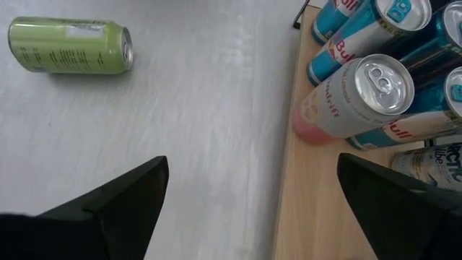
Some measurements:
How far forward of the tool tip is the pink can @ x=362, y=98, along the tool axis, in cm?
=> approximately 8.9 cm
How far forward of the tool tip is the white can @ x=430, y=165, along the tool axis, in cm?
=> approximately 12.7 cm
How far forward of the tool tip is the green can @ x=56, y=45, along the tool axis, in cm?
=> approximately 18.8 cm
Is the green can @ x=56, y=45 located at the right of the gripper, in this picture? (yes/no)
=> no
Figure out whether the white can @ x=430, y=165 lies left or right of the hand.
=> right
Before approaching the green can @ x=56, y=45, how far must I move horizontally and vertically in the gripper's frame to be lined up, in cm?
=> 21.0 cm to the left / 5.3 cm up
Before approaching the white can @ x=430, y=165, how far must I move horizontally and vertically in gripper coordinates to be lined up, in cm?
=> 20.9 cm to the right / 6.9 cm down
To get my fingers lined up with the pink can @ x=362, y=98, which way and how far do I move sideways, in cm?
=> 9.7 cm to the right
